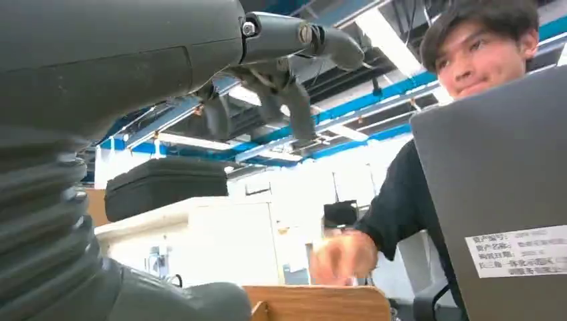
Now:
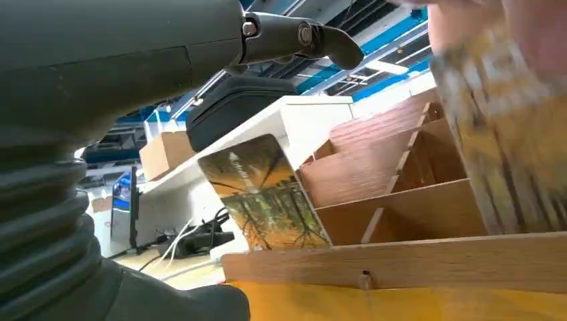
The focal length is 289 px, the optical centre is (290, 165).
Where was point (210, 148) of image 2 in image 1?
[123, 222]
